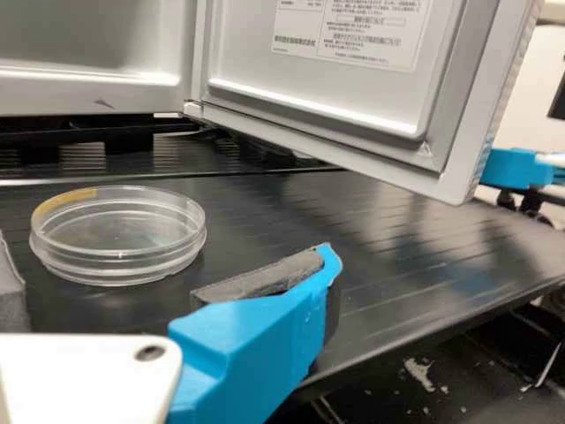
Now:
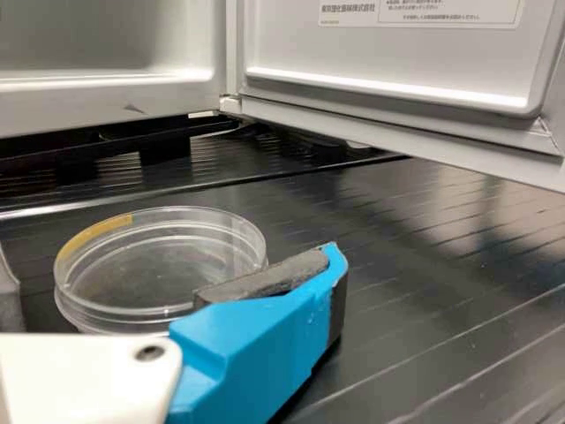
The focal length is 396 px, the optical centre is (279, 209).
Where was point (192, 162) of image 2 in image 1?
[154, 156]
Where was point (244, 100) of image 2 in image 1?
[205, 106]
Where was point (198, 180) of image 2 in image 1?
[158, 171]
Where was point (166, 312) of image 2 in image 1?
[120, 254]
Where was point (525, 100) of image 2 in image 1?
[415, 127]
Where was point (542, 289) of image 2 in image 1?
[414, 270]
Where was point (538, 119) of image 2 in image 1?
[424, 143]
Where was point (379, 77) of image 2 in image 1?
[315, 99]
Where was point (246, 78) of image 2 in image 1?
[209, 87]
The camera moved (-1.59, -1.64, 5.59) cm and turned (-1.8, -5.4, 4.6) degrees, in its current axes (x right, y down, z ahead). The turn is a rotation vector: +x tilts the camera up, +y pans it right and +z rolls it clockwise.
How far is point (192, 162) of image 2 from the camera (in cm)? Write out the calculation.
Same point in image 1: (154, 156)
Lens distortion: small
Corrected for the turn = (154, 156) rotated by (1.8, 5.4, -4.6) degrees = (189, 153)
Shift in y = 153 - 162 = -9 px, too small to triangulate
Depth ≈ 38.1 cm
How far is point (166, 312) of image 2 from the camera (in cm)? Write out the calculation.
Same point in image 1: (120, 254)
Lens distortion: small
Corrected for the turn = (120, 254) rotated by (1.8, 5.4, -4.6) degrees = (166, 251)
Shift in y = 251 - 312 = -61 px
Pixels from centre = 251 - 209 = 42 px
Depth = (focal length × move down - pixels from centre × move ahead) / shift = (396 × (-1.64) - 42 × 5.59) / (-61) = (-649.44 - 234.78) / (-61) = -884.22 / (-61) = 14.5 cm
